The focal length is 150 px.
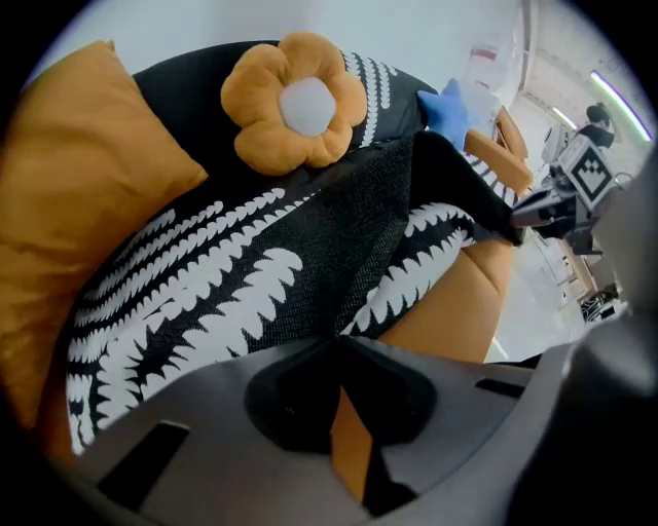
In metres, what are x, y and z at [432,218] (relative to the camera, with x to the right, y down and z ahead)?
(0.125, -0.053, 0.170)

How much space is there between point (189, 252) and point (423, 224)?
303mm

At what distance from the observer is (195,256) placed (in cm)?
16.4

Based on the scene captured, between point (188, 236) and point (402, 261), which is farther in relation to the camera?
point (188, 236)

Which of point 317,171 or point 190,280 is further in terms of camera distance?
point 317,171

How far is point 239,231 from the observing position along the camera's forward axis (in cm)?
19.0

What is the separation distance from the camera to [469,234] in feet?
0.606

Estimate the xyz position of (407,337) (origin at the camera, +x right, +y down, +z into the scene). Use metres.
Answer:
(0.080, 0.082, 0.144)

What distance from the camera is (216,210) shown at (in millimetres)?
223

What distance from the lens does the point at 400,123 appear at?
434 millimetres

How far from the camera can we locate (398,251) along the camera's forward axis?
0.501 ft

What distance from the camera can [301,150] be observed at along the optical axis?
26.7 centimetres

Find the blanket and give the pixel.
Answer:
(258, 277)

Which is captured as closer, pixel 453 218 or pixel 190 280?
pixel 190 280

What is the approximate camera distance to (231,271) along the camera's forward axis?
0.483ft

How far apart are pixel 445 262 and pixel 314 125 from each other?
33.2 centimetres

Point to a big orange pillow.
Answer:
(71, 205)

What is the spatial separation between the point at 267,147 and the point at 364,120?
325 millimetres

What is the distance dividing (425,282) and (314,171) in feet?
0.970
